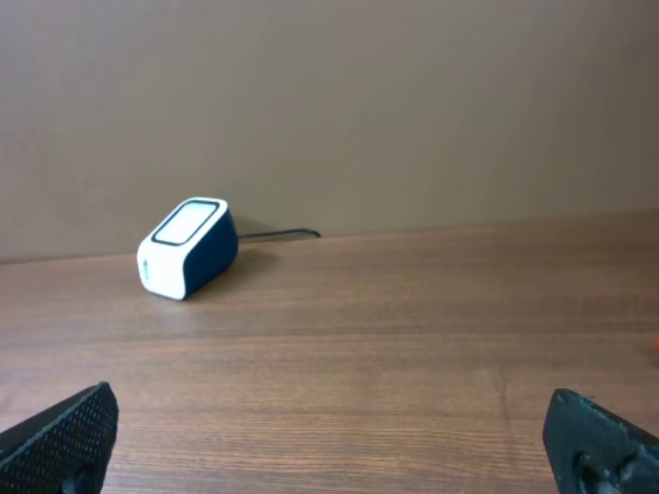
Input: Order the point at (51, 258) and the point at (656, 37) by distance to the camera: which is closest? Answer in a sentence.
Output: The point at (656, 37) is closest.
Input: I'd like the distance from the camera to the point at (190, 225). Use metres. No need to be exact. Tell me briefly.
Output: Estimated at 0.56 m.
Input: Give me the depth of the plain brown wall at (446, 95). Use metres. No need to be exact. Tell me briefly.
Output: 0.54 m from the camera.
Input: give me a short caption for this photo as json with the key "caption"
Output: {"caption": "a small white and dark blue device with a black cable near a plain wall"}
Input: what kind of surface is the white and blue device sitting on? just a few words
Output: a brown wood-look tabletop
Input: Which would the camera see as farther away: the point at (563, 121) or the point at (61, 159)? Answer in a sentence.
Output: I think the point at (61, 159).
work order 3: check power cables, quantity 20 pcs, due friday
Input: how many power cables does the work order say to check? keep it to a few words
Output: 20 pcs
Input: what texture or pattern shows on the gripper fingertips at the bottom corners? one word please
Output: ridged
